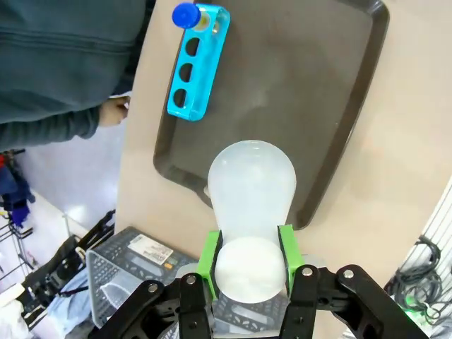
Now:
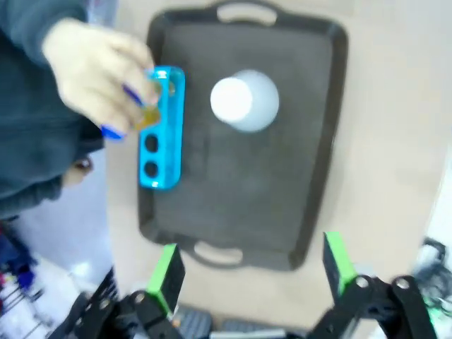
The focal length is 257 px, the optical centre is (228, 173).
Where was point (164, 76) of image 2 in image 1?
[213, 13]
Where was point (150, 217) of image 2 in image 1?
[166, 151]
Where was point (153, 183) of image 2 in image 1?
[179, 112]
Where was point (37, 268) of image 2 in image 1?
[33, 205]
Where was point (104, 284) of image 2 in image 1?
[96, 229]
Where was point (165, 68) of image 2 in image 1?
[215, 8]
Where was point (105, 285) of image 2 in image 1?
[97, 230]
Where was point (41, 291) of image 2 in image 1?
[32, 229]
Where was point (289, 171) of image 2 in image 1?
[311, 129]
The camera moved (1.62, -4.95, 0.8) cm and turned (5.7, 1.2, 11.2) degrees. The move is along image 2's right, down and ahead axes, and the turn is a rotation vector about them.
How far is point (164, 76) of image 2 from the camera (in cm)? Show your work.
Same point in image 1: (213, 13)
Lens distortion: too large to triangulate
Depth ≈ 31.8 cm
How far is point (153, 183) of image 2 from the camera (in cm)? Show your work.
Same point in image 1: (179, 112)
Lens distortion: small
Without the rotation = (179, 112) rotated by (-5.7, -1.2, -11.2) degrees = (166, 149)
Parallax in y = 149 − 183 = -34 px
Pixels from centre = 149 − 173 = -24 px
Depth = (focal length × move down − pixels from centre × move ahead) ÷ parallax = (257 × (-4.95) − (-24) × 0.8) ÷ (-34) = (-1272.15 − (-19.2)) ÷ (-34) = -1252.95 ÷ (-34) = 36.9 cm
